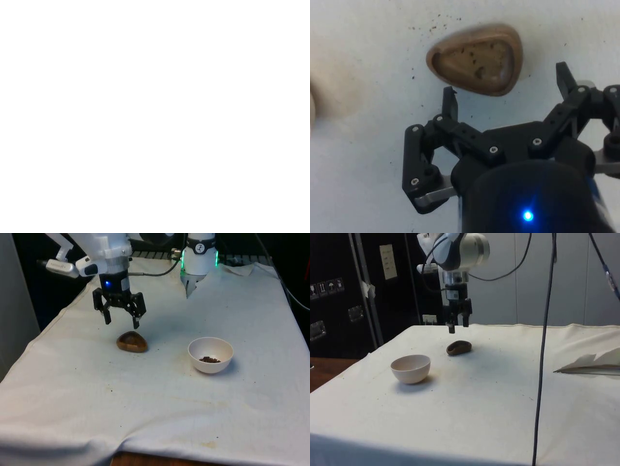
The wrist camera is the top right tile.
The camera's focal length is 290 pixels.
how wide the cup located at column 477, row 59 is? Answer in a sentence.
The physical width of the cup located at column 477, row 59 comes out to 2.7 in.
Please estimate the real-world length of the cup located at column 477, row 59, taking its longest visible dimension. Answer in a sentence.
The estimate for the length of the cup located at column 477, row 59 is 3.8 in.
